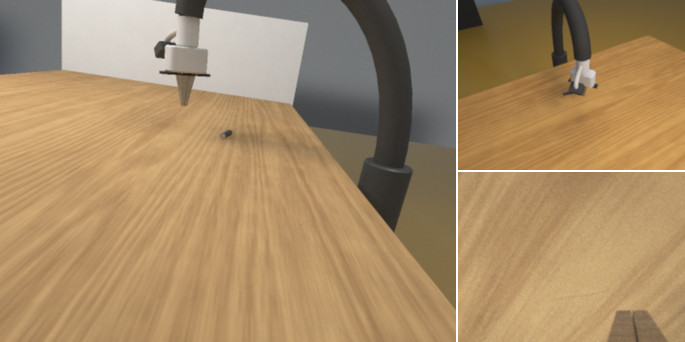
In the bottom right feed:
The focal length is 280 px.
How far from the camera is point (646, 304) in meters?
0.182

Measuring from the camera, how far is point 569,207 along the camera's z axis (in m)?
0.157

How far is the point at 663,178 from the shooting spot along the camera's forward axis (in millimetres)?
144

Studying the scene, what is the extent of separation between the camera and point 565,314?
19.1cm

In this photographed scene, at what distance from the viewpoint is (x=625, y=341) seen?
0.296 feet

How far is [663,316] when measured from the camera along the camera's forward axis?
185mm

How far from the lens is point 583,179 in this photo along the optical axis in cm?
14.9

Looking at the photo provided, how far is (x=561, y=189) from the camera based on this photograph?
0.152 meters

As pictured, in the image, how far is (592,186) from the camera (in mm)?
150
